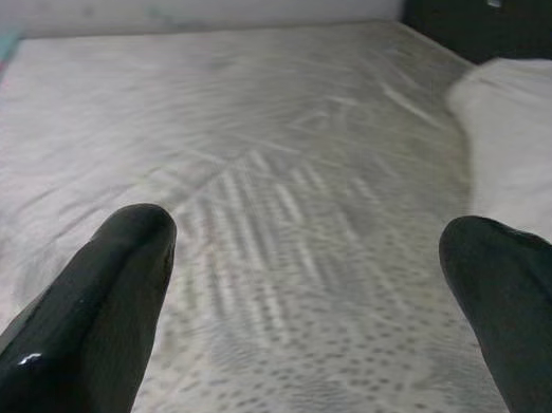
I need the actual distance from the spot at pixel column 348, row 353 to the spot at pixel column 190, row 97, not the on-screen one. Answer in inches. roughly 26.8 inches
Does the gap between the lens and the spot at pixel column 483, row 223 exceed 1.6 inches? yes
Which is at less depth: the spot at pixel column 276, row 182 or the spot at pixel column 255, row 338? the spot at pixel column 255, row 338
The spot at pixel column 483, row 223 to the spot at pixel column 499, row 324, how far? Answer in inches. roughly 0.9 inches
